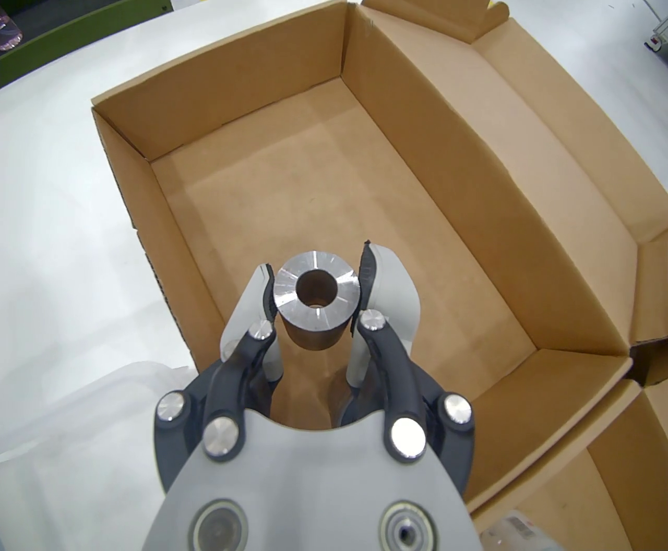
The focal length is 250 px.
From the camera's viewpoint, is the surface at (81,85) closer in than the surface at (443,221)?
No

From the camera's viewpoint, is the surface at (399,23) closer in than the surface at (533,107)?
Yes

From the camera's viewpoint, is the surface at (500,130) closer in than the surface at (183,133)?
Yes

